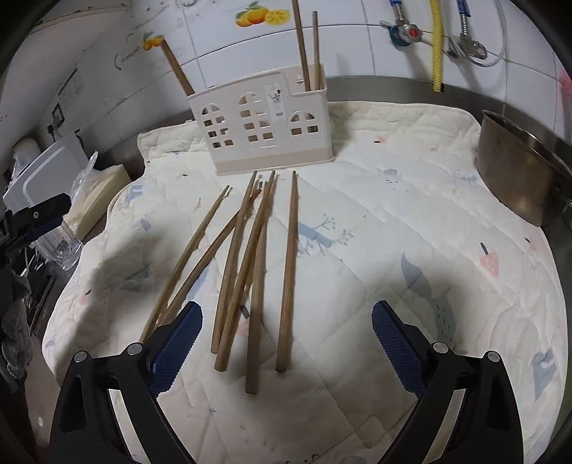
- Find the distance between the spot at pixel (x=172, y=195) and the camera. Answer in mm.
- 331 mm
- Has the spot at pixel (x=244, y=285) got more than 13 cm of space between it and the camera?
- Yes
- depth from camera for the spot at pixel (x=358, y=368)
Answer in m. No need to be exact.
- 0.11 m
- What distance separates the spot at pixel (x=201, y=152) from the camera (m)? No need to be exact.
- 0.41 m
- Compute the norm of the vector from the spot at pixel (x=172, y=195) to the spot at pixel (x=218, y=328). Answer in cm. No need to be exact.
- 27 cm
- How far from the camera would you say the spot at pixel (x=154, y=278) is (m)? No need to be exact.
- 0.21 m
